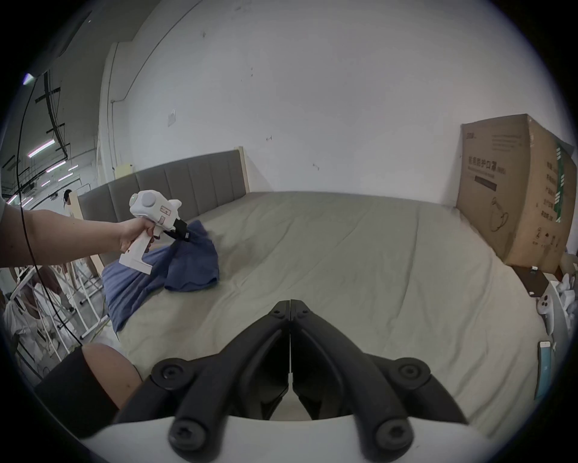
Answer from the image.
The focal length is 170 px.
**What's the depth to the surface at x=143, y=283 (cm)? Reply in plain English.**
Measured from the camera, the surface at x=143, y=283 is 36.0 cm away.

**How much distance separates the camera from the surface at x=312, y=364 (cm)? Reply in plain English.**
Measured from the camera, the surface at x=312, y=364 is 6.5 cm away.

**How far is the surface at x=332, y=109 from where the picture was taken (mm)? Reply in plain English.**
From the viewpoint of this photo, the surface at x=332, y=109 is 836 mm away.

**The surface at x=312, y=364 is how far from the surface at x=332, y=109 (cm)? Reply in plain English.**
The segment joining the surface at x=332, y=109 and the surface at x=312, y=364 has a length of 113.4 cm.

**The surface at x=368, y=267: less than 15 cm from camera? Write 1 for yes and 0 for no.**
0

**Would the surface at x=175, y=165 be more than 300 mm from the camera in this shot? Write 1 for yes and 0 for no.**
1

